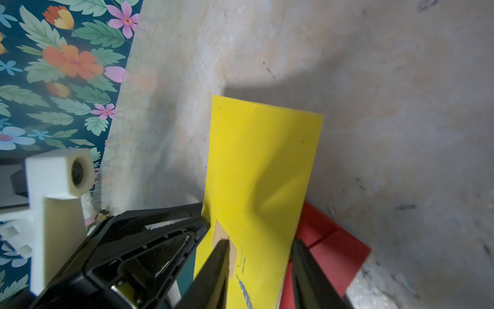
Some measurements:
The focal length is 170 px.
Compute the x-y correction (tool frame, no approach) needed to point the gripper at the yellow envelope located at 263,138. Answer in centimetres. -> Right 1 cm; up 5 cm.
Still short of the yellow envelope located at 263,138 after the jaws advance 6 cm straight ahead? (Y/N) -> N.
